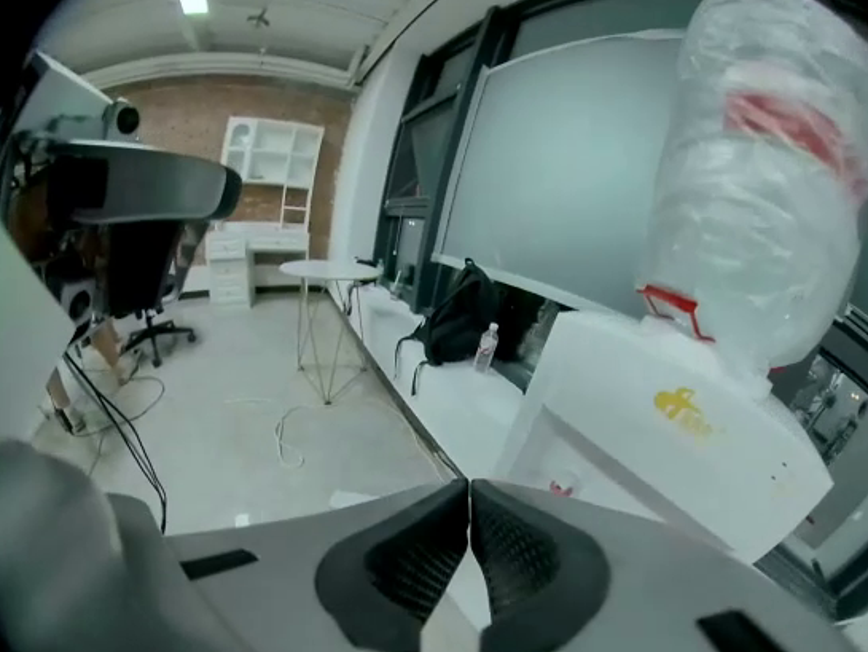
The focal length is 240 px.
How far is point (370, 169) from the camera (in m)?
1.882
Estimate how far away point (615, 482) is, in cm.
23.1
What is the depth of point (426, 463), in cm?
110.3
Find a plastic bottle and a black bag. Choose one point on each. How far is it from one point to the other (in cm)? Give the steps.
Plastic bottle: pixel (488, 345), depth ≈ 109.4 cm
Black bag: pixel (449, 335), depth ≈ 112.3 cm
Gap across the image ≈ 18.3 cm
Depth gap = 112.3 - 109.4 = 2.9 cm
Total distance = √(gap across the image² + depth gap²) = √(18.3² + 2.9²) = 18.5 cm
